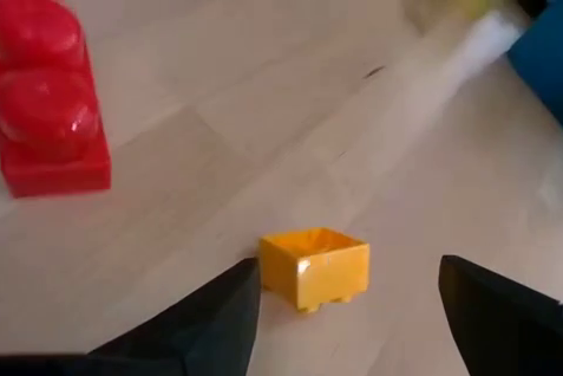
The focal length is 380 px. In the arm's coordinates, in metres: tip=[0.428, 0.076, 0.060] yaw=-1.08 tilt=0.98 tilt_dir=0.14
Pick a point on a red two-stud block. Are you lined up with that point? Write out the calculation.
Red two-stud block: pixel (44, 101)
Where the gripper would land, going straight down: (293, 307)
Gap right in the image ≈ -0.090 m
Gap up in the image ≈ 0.050 m
Image right, in the arm's axes = (cos(yaw), sin(yaw)) = (cos(-1.08), sin(-1.08)) = (0.471, -0.882)
Image up, in the arm's axes = (-sin(yaw), cos(yaw)) = (0.882, 0.471)
Move = gap right · image right + gap up · image up = -0.090 · (0.471, -0.882) + 0.050 · (0.882, 0.471) = (0.002, 0.103) m
Goal = tip + move = (0.428, 0.076) + (0.002, 0.103) = (0.430, 0.179) m
Length of the move = √(0.002² + 0.103²) = 0.103 m
Lined up (within 0.02 m)? 0.103 ≥ 0.02, so no
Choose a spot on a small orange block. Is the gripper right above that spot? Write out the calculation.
Small orange block: pixel (313, 267)
Where the gripper would land, going straight down: (293, 307)
Gap right in the image ≈ 0.005 m
Gap up in the image ≈ 0.013 m
Image right, in the arm's axes = (cos(yaw), sin(yaw)) = (cos(-1.08), sin(-1.08)) = (0.471, -0.882)
Image up, in the arm's axes = (-sin(yaw), cos(yaw)) = (0.882, 0.471)
Move = gap right · image right + gap up · image up = 0.005 · (0.471, -0.882) + 0.013 · (0.882, 0.471) = (0.014, 0.002) m
Goal = tip + move = (0.428, 0.076) + (0.014, 0.002) = (0.442, 0.078) m
Length of the move = √(0.014² + 0.002²) = 0.014 m
Lined up (within 0.02 m)? 0.014 < 0.02, so yes
